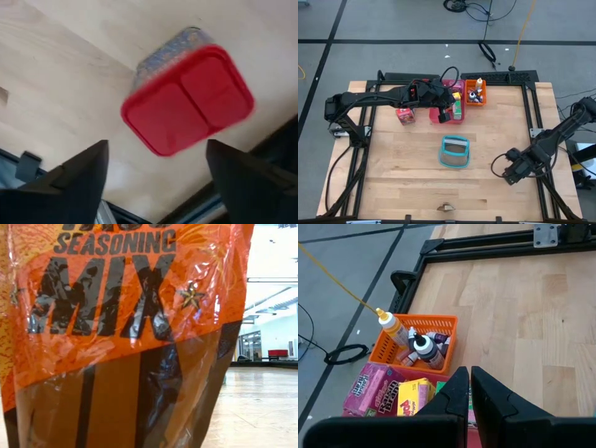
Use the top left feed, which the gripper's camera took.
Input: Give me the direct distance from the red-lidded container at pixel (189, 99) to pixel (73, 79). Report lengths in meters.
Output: 0.133
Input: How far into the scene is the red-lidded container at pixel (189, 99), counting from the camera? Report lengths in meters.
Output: 0.109
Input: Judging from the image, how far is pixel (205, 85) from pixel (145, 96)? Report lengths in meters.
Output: 0.032
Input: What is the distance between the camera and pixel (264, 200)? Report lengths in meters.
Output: 0.067
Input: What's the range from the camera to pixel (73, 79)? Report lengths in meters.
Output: 0.196
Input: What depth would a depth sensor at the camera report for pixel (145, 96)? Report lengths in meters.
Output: 0.110
